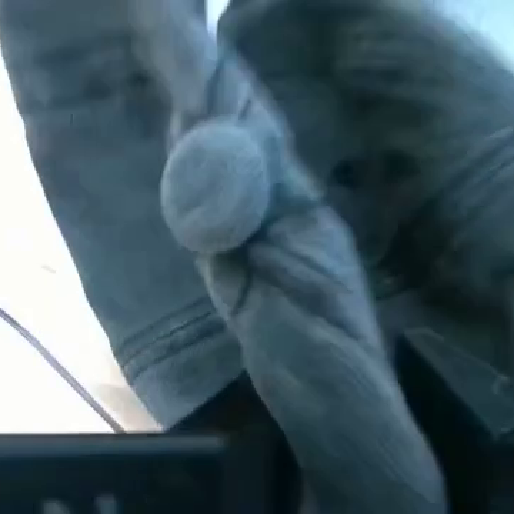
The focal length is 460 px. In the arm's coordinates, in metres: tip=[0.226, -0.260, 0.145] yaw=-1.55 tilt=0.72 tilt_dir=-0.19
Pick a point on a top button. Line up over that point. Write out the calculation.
Top button: at (219, 182)
Where the gripper would land: (279, 385)
Error right in the picture ≈ -0.033 m
Error up in the picture ≈ 0.014 m
Picture right, in the arm's axes = (cos(yaw), sin(yaw)) = (cos(-1.55), sin(-1.55)) = (0.021, -1.000)
Picture up, in the arm's axes = (-sin(yaw), cos(yaw)) = (1.000, 0.021)
Move = error right × picture right + error up × picture up = -0.033 × (0.021, -1.000) + 0.014 × (1.000, 0.021) = (0.013, 0.033) m
Goal = tip + move = (0.226, -0.260) + (0.013, 0.033) = (0.239, -0.227) m
Length of the move = √(0.013² + 0.033²) = 0.035 m
Lined up before the move (within 0.02 m)? 0.035 ≥ 0.02, so no
